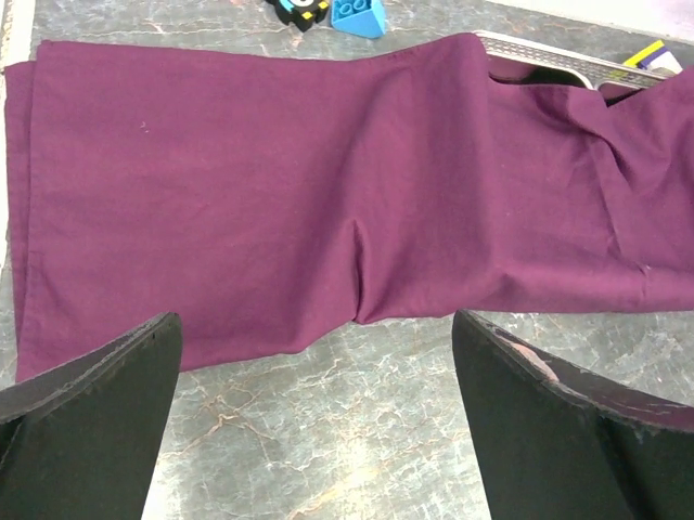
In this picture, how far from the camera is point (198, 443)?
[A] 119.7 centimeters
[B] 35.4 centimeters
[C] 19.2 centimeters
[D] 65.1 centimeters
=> [B] 35.4 centimeters
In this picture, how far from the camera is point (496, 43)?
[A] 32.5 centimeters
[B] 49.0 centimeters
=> [B] 49.0 centimeters
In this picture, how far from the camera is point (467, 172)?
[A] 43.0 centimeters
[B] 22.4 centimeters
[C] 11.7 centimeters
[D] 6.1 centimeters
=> [A] 43.0 centimeters
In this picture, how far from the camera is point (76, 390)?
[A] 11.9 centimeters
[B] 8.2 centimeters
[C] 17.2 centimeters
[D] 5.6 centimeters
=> [B] 8.2 centimeters
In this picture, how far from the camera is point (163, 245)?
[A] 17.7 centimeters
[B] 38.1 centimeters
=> [B] 38.1 centimeters
